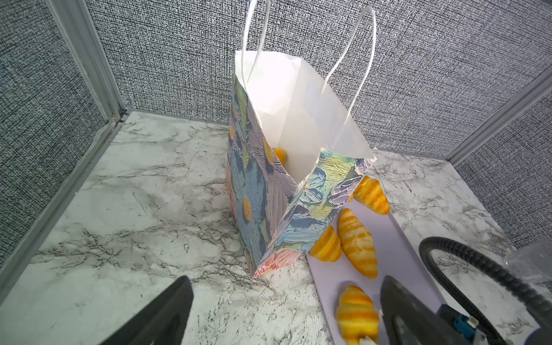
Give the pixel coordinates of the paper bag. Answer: (269, 194)
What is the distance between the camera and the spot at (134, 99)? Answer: 53 cm
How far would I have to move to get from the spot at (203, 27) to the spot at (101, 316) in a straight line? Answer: 53 cm
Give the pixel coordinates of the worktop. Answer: (134, 209)
